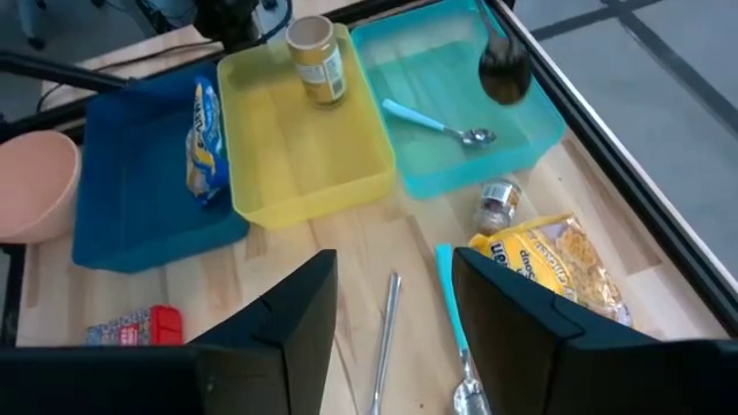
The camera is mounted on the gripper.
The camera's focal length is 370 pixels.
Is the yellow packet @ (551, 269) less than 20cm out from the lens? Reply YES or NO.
NO.
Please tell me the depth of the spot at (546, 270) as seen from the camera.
36cm.
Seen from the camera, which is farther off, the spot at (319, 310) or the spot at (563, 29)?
The spot at (563, 29).
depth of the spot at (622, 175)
42cm.
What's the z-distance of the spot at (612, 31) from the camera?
166cm.
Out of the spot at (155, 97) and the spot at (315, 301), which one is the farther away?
The spot at (155, 97).
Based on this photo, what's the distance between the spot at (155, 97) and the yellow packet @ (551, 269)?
56cm.
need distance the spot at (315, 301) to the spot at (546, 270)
34cm.
